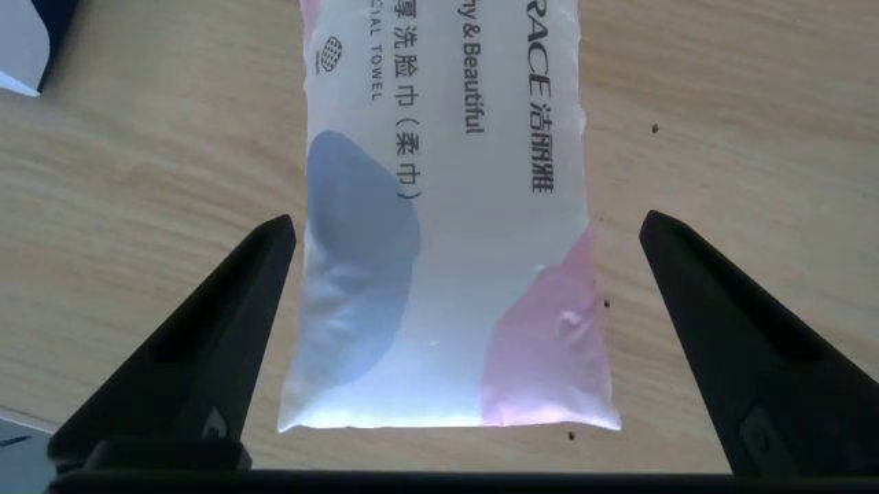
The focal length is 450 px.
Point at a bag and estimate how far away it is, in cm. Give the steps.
Pixel: (453, 331)
Opposite edges: (307, 215), (585, 213)
Apparent size = √((585 - 307)² + (215 - 213)²) = 278 px
True size ≈ 7.8 cm
Depth = focal length × true size / apparent size = 450 × 7.8 / 278 = 12.6 cm
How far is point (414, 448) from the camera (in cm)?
20.6
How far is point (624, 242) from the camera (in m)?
0.217
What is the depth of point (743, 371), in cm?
8.2
